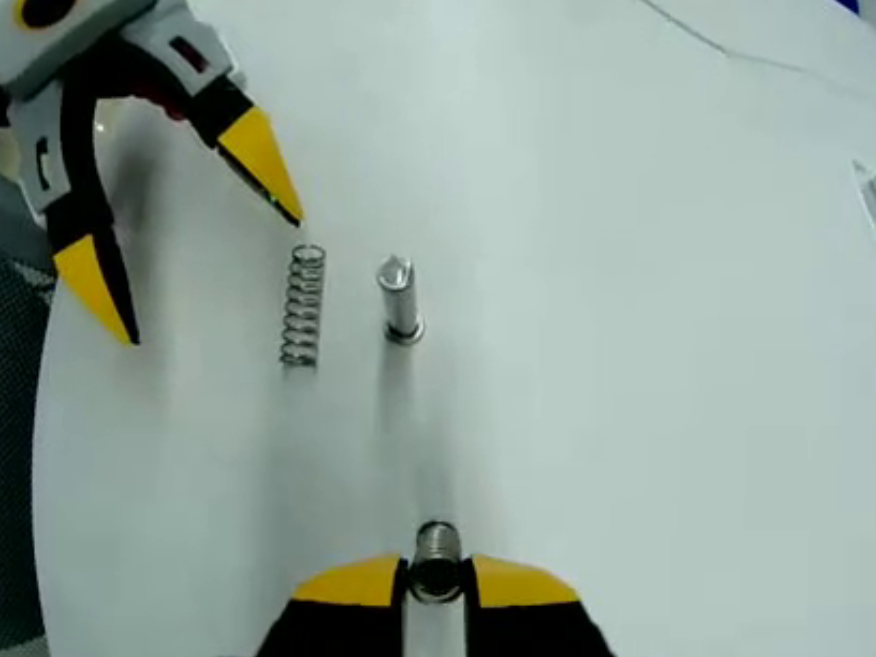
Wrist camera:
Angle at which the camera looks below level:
73°
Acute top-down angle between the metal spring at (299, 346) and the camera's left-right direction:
90°
